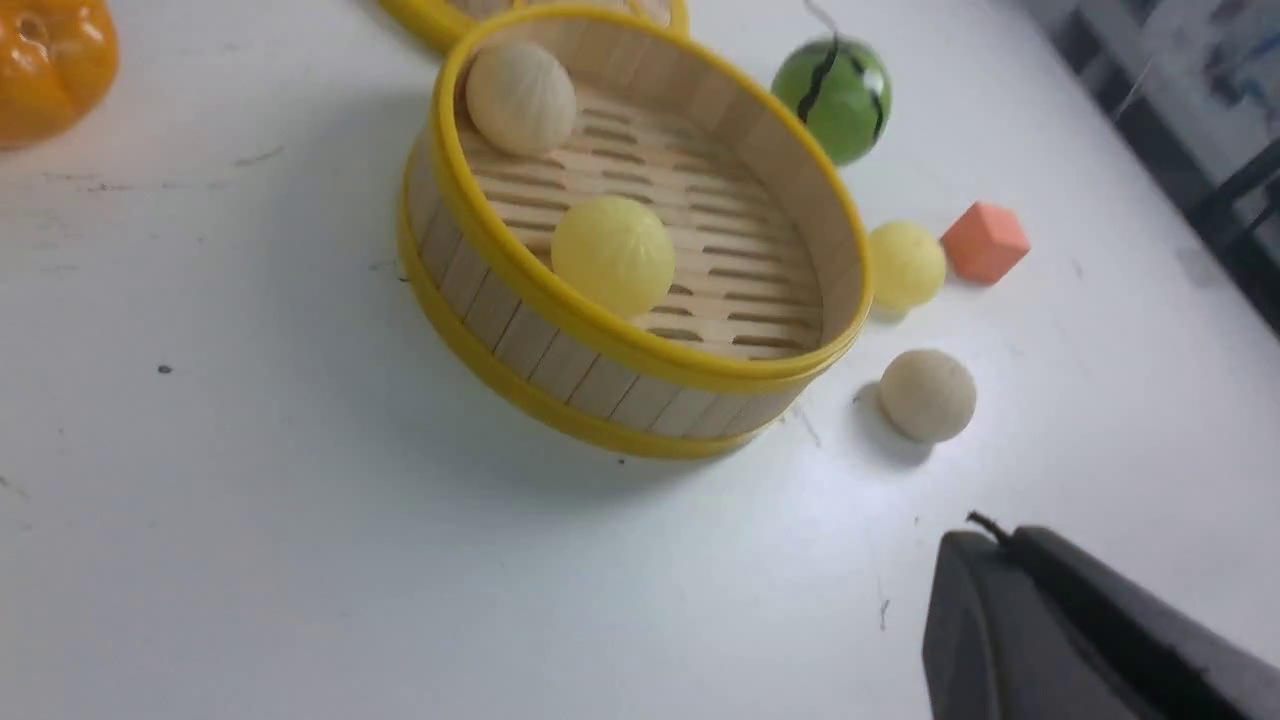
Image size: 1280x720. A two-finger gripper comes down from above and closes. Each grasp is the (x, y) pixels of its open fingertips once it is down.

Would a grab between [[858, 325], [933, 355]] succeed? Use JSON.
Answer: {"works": false, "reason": "misses"}

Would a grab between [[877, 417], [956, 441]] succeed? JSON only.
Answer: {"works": true}

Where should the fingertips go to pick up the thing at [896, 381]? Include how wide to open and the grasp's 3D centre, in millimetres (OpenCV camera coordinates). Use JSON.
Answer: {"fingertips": [[889, 350], [946, 464]], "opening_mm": 71, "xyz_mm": [145, 18, 482]}

